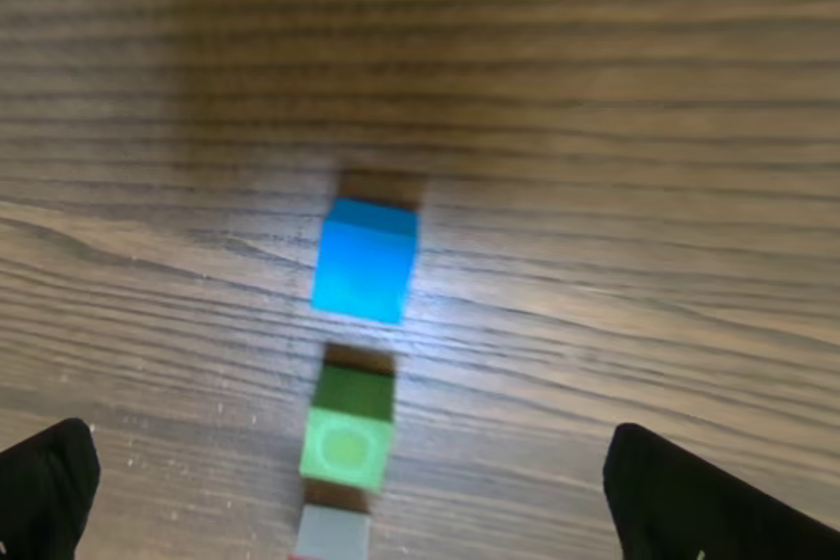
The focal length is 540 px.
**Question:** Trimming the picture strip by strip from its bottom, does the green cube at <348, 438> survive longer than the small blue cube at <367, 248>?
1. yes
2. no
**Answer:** 2

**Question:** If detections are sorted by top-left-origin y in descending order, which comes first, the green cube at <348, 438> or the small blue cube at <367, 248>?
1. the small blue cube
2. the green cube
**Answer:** 2

